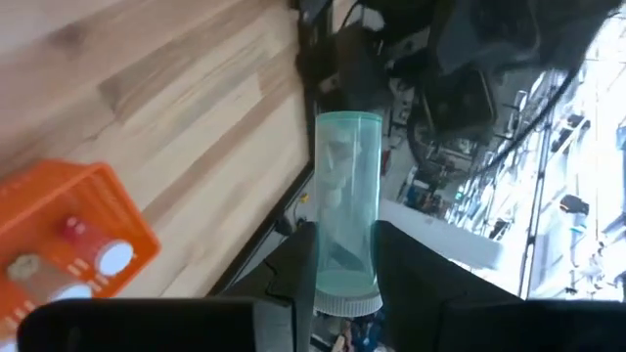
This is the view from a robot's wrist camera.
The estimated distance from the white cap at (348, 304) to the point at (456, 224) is 420.5 cm.
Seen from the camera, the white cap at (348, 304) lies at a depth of 9.4 cm.
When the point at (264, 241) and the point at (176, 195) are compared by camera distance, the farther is the point at (264, 241).
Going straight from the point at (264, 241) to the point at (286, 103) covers 24.6 cm.
